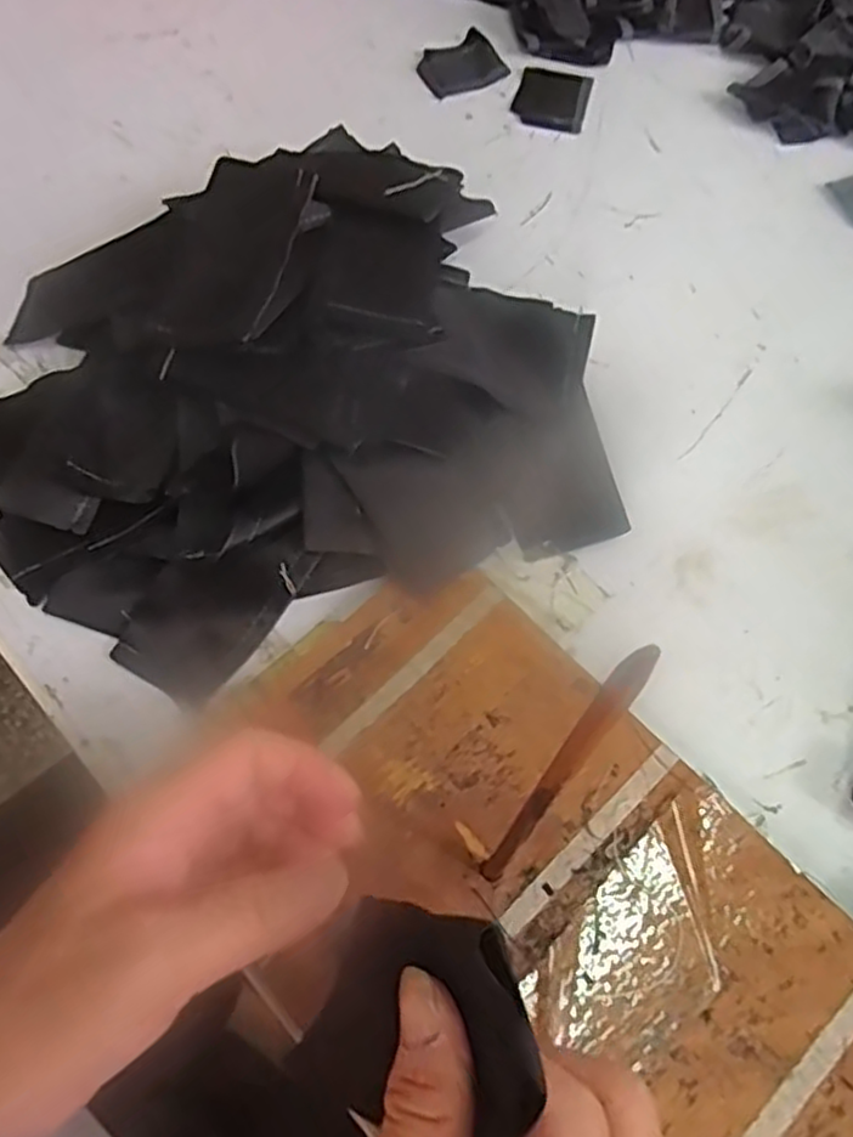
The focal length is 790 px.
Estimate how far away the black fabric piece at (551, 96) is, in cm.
52.3
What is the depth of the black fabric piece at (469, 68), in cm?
53.4
